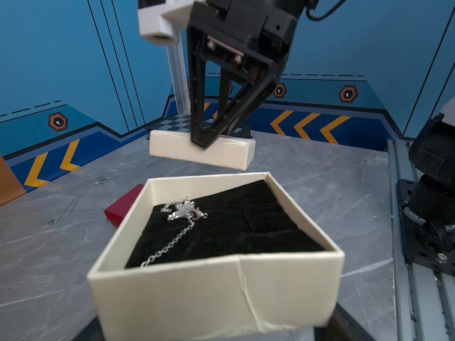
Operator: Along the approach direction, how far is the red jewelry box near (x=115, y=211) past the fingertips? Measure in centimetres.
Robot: 23.4 centimeters
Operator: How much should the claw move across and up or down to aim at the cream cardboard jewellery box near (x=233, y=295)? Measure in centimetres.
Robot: 0.3 centimeters right; 3.0 centimeters up
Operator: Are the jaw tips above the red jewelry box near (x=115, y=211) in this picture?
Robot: no
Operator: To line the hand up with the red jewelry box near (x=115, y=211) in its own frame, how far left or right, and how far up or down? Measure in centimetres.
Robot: 18.4 centimeters left; 11.6 centimeters down
